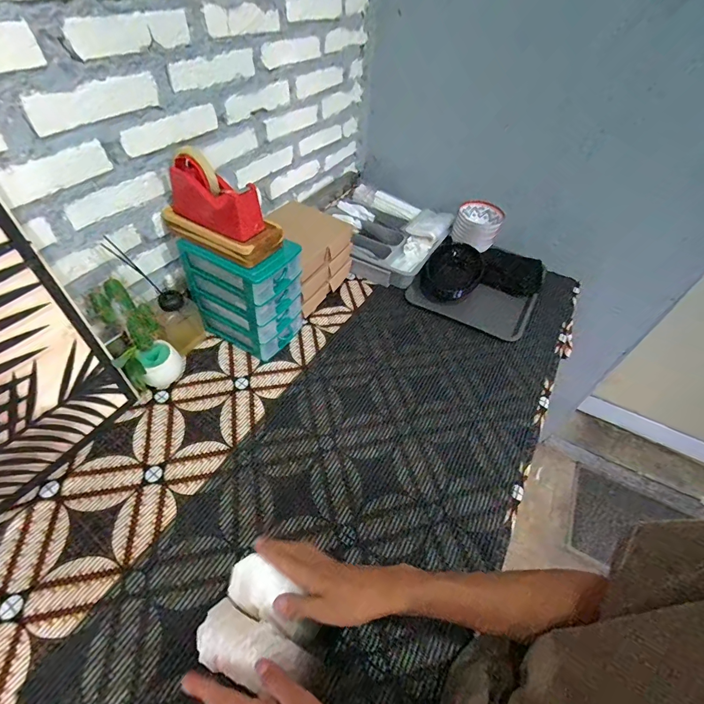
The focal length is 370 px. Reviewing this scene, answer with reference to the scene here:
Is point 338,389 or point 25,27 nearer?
point 25,27

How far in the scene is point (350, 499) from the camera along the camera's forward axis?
23.51 inches

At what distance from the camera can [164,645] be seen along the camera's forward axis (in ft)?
1.509

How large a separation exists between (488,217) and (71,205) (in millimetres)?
920

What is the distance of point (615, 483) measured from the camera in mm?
1484

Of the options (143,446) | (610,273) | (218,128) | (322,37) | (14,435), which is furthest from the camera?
(610,273)

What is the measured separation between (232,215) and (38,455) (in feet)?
1.547

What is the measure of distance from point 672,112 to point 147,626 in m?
0.993

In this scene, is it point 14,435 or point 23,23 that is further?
point 14,435

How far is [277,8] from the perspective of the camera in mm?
681

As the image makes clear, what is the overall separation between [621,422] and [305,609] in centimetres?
162.6

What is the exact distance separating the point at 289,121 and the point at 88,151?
46.1 centimetres

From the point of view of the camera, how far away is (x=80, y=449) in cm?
61.3

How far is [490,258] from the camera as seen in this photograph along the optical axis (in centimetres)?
97.7

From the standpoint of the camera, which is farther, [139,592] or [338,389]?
[338,389]

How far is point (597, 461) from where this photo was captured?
4.973ft

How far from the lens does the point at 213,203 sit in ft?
1.974

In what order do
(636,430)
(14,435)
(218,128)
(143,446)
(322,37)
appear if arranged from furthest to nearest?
(636,430)
(322,37)
(218,128)
(143,446)
(14,435)

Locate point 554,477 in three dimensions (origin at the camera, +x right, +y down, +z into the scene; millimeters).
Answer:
(817, 505, 1509)

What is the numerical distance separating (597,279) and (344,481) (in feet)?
4.200

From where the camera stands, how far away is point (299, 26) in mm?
749

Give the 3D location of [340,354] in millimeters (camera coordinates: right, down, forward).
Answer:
(-25, 4, 791)

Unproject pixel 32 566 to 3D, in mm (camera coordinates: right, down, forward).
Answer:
(-435, 291, 509)
